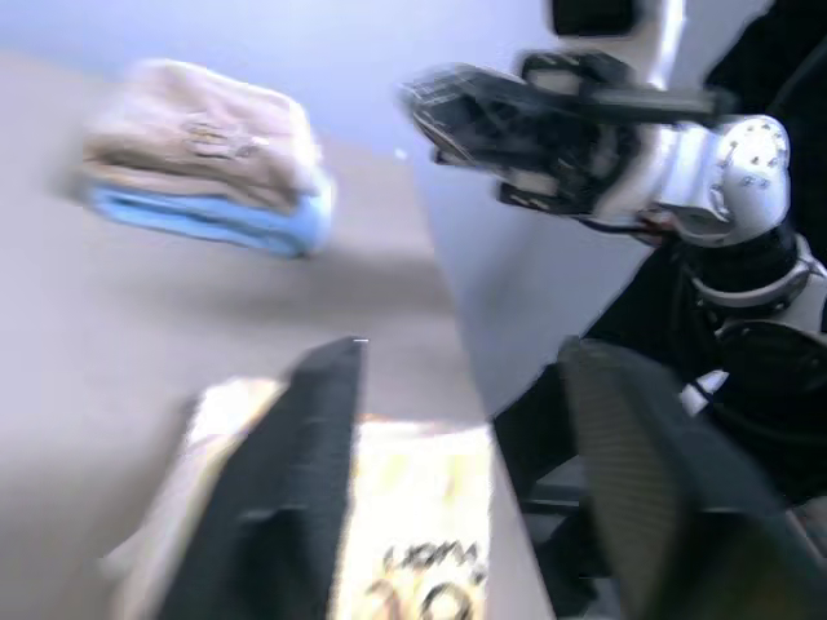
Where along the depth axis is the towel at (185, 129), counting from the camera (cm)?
roughly 35.7 centimetres

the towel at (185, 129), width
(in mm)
roughly 154 millimetres

